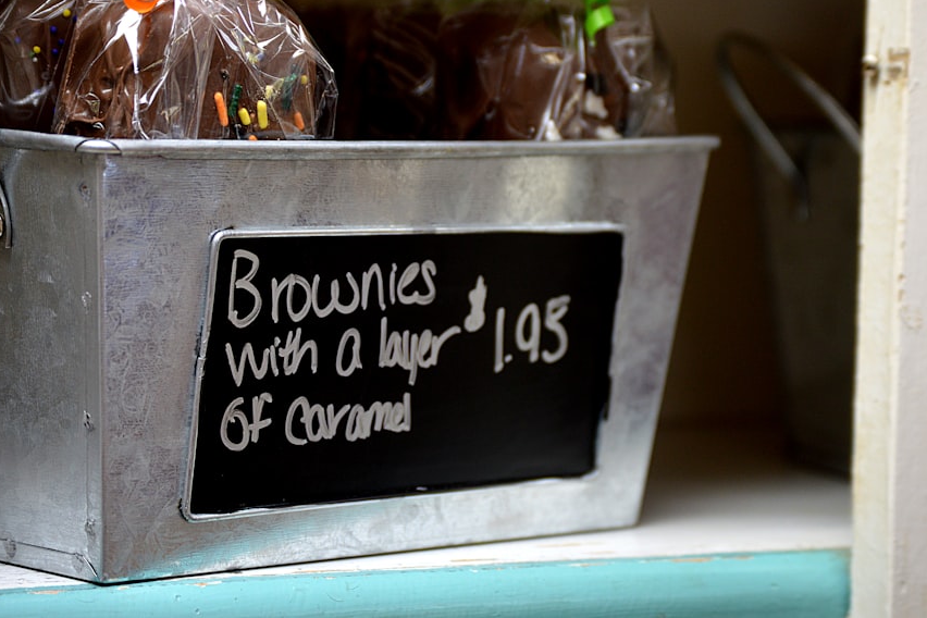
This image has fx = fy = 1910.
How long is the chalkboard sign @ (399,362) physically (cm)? around 13.6 cm
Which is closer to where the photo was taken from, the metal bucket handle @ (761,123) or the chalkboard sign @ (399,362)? the chalkboard sign
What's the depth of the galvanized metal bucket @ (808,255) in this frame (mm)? around 772 mm
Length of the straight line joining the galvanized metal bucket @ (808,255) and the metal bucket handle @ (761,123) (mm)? around 60 mm
